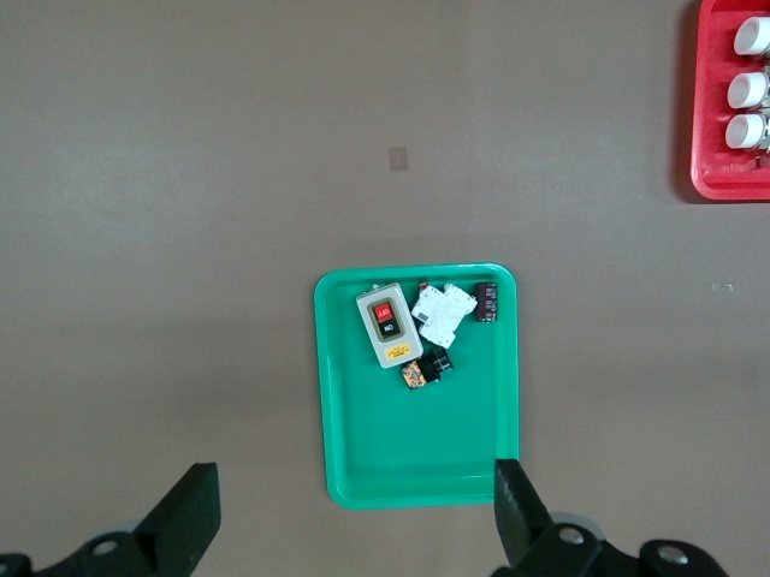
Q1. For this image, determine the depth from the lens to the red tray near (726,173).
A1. The camera is 24.0 inches from the red tray near (726,173).

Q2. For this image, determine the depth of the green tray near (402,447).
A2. The camera is 25.8 inches from the green tray near (402,447).

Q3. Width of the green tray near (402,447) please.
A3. That'd be about 10.5 inches.

